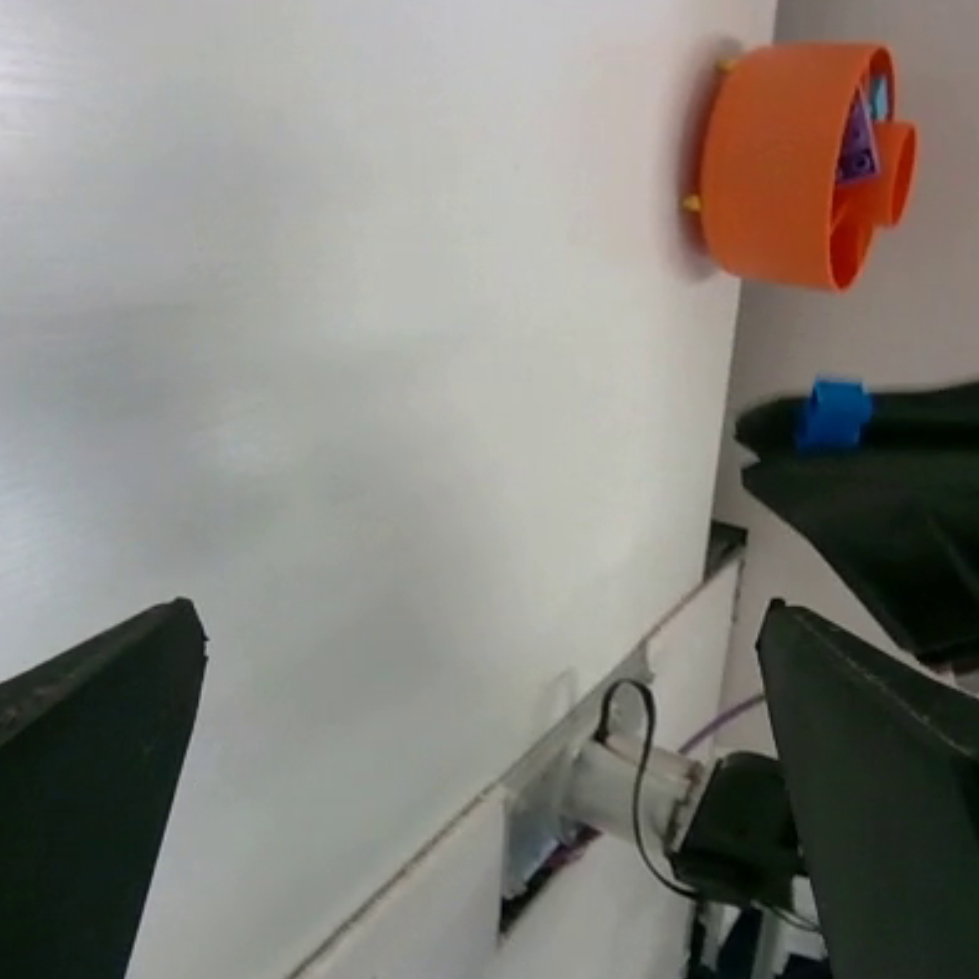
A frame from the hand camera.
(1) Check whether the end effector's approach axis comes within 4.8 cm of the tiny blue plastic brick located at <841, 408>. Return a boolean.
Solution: false
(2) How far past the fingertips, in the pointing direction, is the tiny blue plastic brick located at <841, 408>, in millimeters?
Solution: It's 56 mm.
